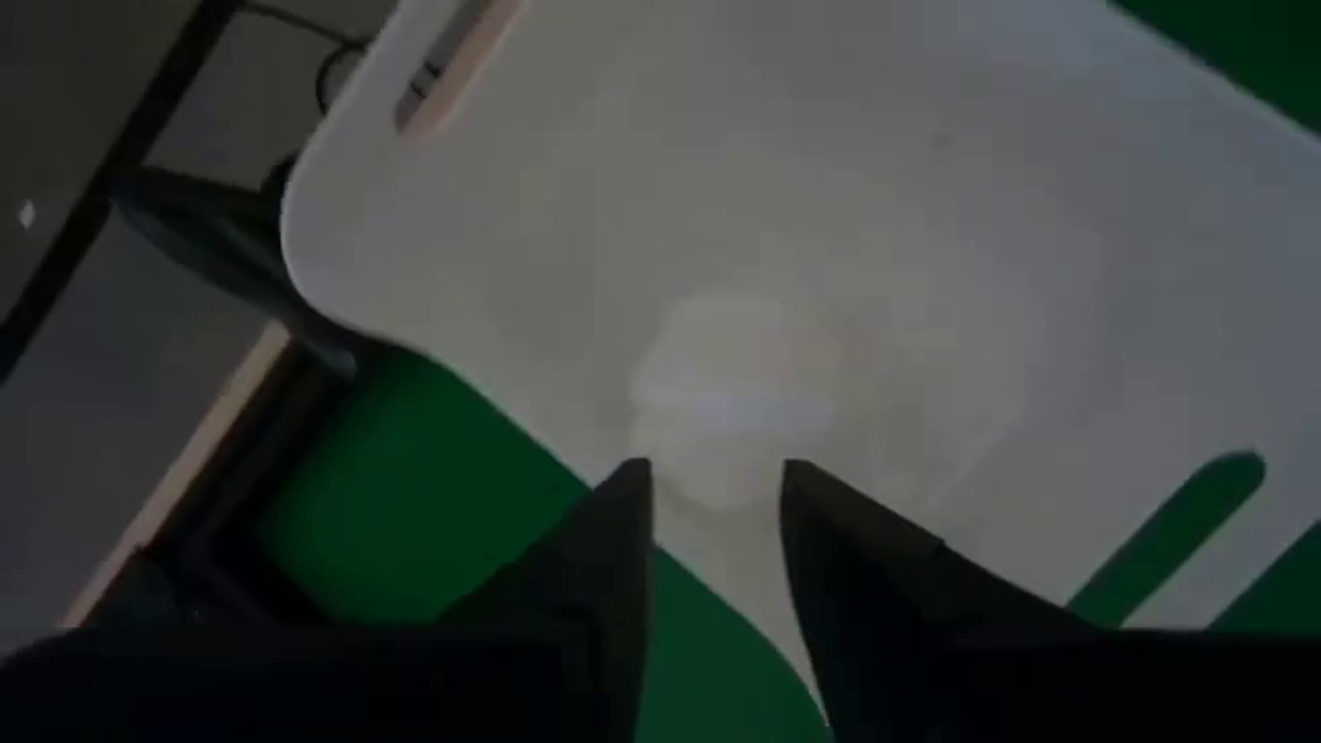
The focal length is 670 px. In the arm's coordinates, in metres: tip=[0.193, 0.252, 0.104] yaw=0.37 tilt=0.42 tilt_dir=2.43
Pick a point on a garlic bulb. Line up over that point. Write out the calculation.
Garlic bulb: at (723, 393)
Going straight down, the gripper lands at: (765, 447)
Error right in the picture: about -0.013 m
Error up in the picture: about 0.016 m
Picture right, in the arm's axes = (cos(yaw), sin(yaw)) = (cos(0.37), sin(0.37)) = (0.932, 0.362)
Picture up, in the arm's axes = (-sin(yaw), cos(yaw)) = (-0.362, 0.932)
Move = error right * picture right + error up * picture up = -0.013 * (0.932, 0.362) + 0.016 * (-0.362, 0.932) = (-0.018, 0.010) m
Goal = tip + move = (0.193, 0.252) + (-0.018, 0.010) = (0.175, 0.262) m
Distance to move = sqrt((-0.018)^2 + 0.010^2) = 0.021 m
Lined up to begin with (within 0.02 m)? 0.021 >= 0.02, so no
